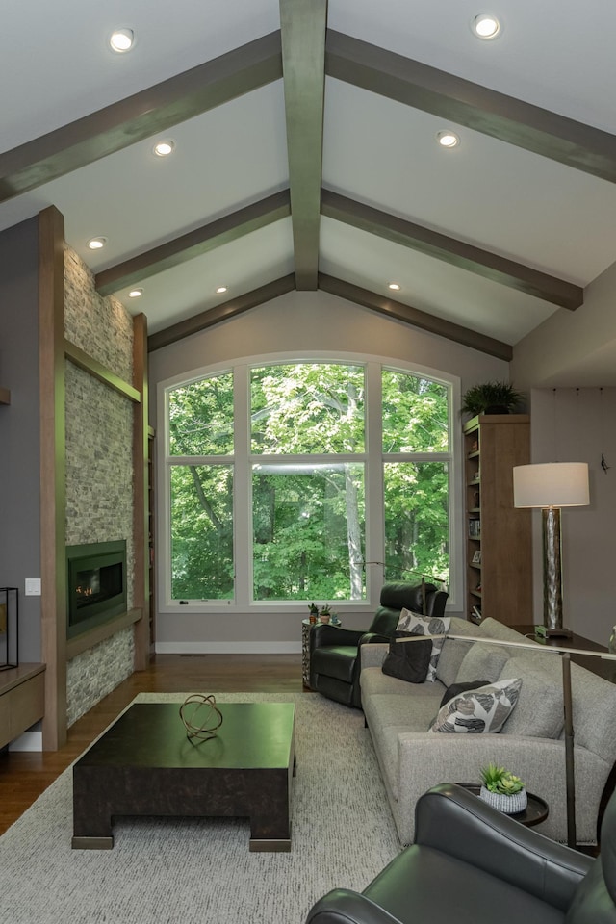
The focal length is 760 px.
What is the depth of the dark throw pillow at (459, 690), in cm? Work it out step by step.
Edge pixels: (439, 707), (489, 682)
Real span ≈ 27.8 cm
Span in pixels = √((489 - 439)² + (707 - 682)²) = 56 px
Depth = focal length · real span / span in pixels = 760 · 27.8 / 56 = 377.3 cm
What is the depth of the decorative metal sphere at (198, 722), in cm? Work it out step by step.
Edge pixels: (196, 694), (196, 745)
Real span ≈ 28.2 cm
Span in pixels = 745 - 694 = 51 px
Depth = focal length · real span / span in pixels = 760 · 28.2 / 51 = 420.2 cm
